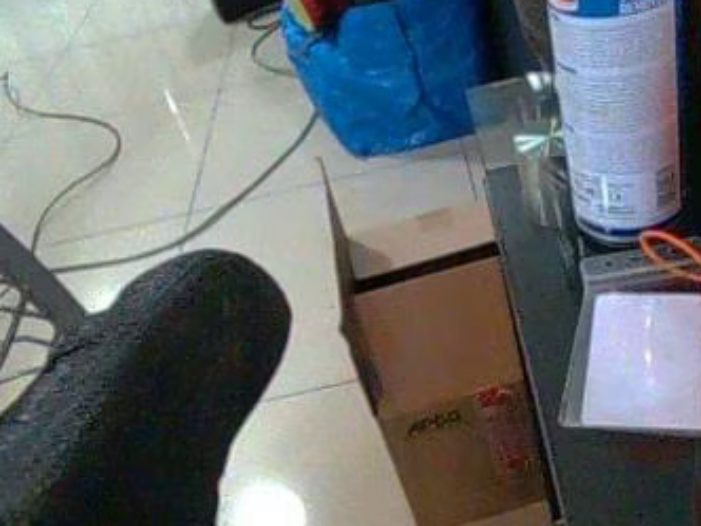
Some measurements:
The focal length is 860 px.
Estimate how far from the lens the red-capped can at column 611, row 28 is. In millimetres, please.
345
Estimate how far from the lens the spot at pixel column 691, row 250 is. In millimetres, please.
382
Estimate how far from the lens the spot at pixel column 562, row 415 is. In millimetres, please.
351
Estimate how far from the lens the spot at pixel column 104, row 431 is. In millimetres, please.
69
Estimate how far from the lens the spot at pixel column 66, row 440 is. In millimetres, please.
67
